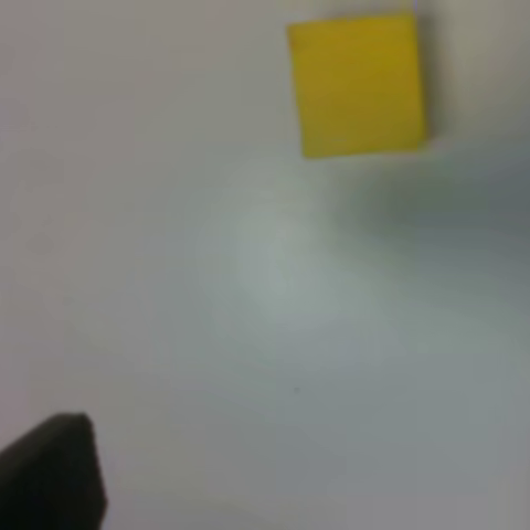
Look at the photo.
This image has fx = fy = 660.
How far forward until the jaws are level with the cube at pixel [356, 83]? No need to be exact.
Around 13 centimetres forward.
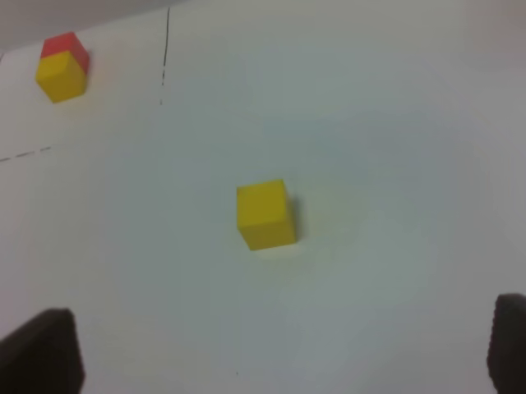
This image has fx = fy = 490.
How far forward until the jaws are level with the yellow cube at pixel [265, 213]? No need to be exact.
Around 25 centimetres forward.
